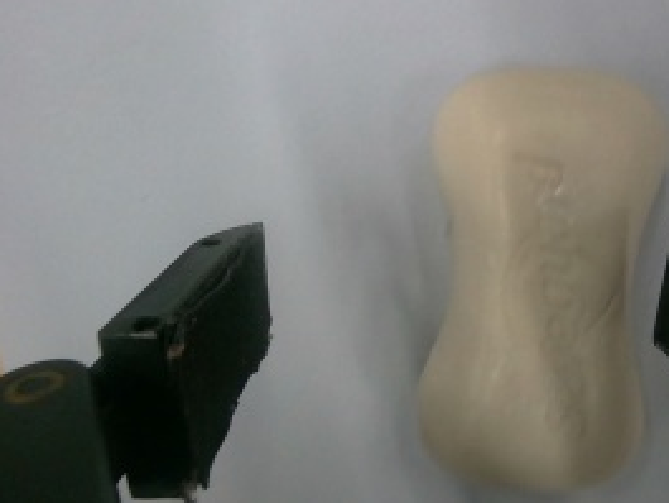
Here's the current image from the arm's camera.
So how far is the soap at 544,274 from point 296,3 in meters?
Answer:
Roughly 0.090 metres.
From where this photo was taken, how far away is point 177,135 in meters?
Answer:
It's roughly 0.146 metres from the lens.
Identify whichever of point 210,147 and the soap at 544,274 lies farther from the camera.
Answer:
Point 210,147 is farther.
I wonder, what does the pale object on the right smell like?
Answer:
Can't tell from a photo.
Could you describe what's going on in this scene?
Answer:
A cream-coloured bar of soap with a narrowed middle and worn, embossed lettering lies on a plain pale surface. A dark gripper jaw reaches in from the left, and a bit of another dark part shows at the right edge, so the soap sits between them.
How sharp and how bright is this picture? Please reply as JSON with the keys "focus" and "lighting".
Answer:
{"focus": "slightly blurry", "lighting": "dim and soft"}
